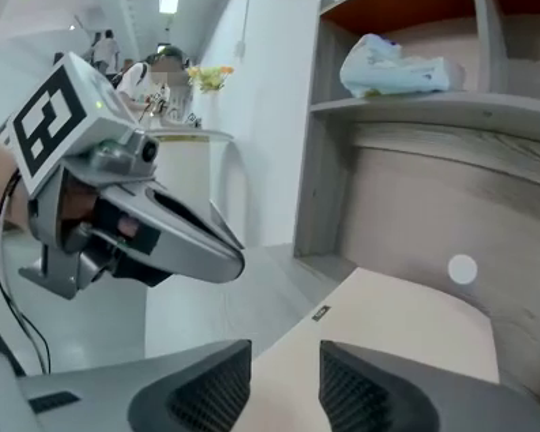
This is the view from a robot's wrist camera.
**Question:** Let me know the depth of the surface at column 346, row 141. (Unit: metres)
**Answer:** 0.449 metres

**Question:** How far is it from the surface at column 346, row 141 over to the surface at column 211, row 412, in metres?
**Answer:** 0.506 metres

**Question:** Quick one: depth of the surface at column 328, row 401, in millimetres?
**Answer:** 74 millimetres

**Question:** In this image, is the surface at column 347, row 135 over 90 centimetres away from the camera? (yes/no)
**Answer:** no

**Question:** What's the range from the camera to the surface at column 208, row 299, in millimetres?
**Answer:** 332 millimetres

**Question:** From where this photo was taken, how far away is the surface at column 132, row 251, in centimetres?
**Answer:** 11.7 centimetres

